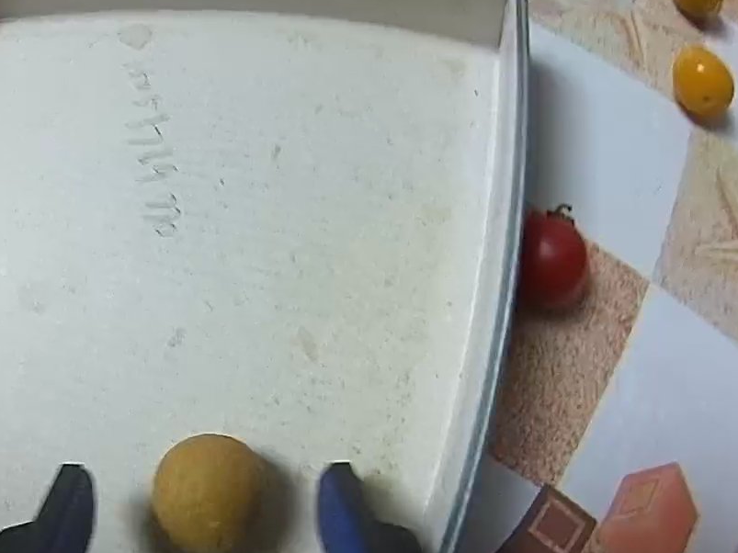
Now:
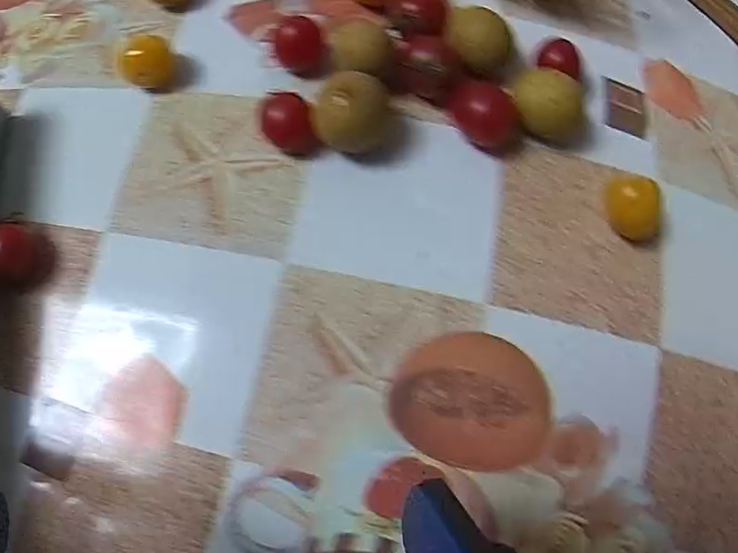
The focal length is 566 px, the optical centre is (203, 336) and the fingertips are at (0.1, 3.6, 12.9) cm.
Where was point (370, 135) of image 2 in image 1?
out of view
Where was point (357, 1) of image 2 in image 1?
out of view
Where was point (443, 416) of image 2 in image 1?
out of view
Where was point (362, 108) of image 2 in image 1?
out of view
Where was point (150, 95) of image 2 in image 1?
[689, 120]
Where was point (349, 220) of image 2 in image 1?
out of view
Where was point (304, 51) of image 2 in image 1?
out of view
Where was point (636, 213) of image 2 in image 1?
out of view
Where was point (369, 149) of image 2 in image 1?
out of view
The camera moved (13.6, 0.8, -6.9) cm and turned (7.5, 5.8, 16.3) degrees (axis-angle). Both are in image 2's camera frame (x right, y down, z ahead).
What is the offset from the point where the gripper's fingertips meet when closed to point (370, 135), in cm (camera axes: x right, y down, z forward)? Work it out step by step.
Same point in image 1: out of view, so can't triangulate
Estimated depth ≈ 16.7 cm
Right of the camera ≈ 5.3 cm
Down from the camera ≈ -6.4 cm
Offset = (right, down, depth) − fingertips = (5.3, -6.4, 16.7) − (0.1, 3.6, 12.9) = (5.2, -10.0, 3.8) cm
Would the fingertips close on that exact spot? no
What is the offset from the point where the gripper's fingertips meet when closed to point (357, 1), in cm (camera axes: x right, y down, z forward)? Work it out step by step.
Same point in image 1: out of view, so can't triangulate
Estimated depth ≈ 19.4 cm
Right of the camera ≈ 6.3 cm
Down from the camera ≈ -13.6 cm
Offset = (right, down, depth) − fingertips = (6.3, -13.6, 19.4) − (0.1, 3.6, 12.9) = (6.2, -17.2, 6.5) cm
Would the fingertips close on that exact spot? no
